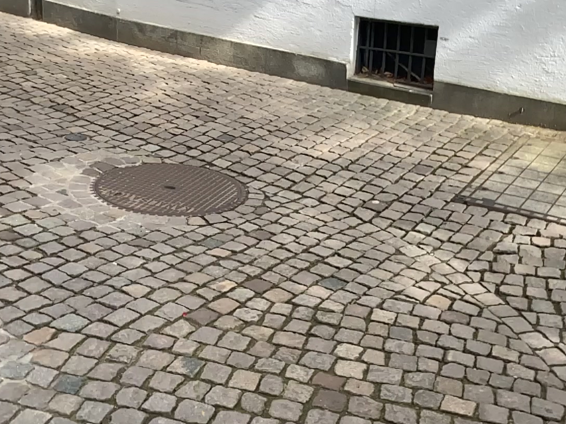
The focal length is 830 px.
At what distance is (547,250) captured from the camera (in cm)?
349

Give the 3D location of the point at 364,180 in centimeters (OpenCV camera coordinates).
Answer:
(42, -16, 422)

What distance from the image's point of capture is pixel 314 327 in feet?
9.23

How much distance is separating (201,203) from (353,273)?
0.93 metres

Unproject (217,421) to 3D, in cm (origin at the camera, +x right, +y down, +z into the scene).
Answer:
(-18, 58, 231)

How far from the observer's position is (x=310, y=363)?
103 inches

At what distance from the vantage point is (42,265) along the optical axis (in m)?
3.11

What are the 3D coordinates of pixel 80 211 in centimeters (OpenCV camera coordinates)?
(-87, 0, 364)

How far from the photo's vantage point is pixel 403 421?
2350 mm

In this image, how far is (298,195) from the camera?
13.1 feet

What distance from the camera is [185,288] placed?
9.92ft

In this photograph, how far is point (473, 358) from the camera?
2.68 meters

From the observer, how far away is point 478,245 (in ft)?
11.6
